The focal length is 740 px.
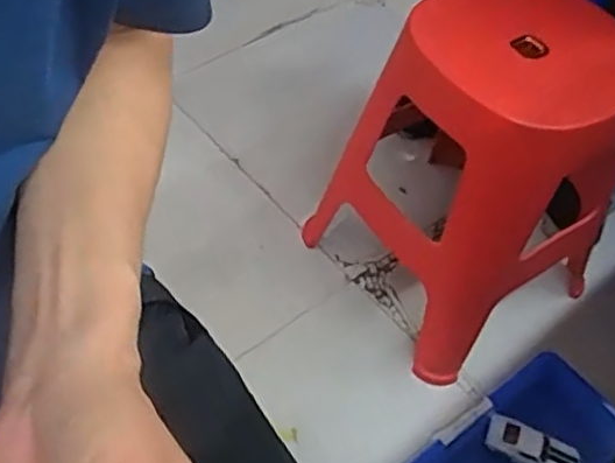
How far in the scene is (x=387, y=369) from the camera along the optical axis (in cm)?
121.7

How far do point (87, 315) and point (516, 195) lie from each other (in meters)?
0.795

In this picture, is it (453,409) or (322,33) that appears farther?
(322,33)

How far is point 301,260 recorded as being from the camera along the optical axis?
131.9cm

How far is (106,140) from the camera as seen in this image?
0.378 m

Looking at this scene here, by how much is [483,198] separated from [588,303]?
445 millimetres

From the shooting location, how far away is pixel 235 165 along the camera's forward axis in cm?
142.3

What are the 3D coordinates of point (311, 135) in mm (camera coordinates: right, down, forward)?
(9, -230, 1762)

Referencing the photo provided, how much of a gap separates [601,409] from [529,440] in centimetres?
11.4

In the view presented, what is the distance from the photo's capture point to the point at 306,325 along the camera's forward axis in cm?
125.3

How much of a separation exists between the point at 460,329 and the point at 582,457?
0.242 m

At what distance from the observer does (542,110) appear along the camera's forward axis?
117.2 centimetres

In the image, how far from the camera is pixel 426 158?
4.909 feet

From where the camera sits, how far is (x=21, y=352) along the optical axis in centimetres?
30.5

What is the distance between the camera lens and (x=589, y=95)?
42.28 inches

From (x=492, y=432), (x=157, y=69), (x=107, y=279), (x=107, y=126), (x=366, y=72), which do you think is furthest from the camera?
(x=366, y=72)

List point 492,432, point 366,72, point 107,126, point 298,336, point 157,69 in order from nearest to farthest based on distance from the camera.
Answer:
point 107,126
point 157,69
point 492,432
point 298,336
point 366,72

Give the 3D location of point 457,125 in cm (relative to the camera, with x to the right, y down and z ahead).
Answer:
(18.9, -13.5, 93.3)

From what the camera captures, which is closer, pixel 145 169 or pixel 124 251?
pixel 124 251

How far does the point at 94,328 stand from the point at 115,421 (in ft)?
0.158

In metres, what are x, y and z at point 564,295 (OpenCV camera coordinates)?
(0.452, 0.112, 1.315)

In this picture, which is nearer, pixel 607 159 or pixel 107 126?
pixel 107 126

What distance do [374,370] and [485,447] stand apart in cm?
21.0
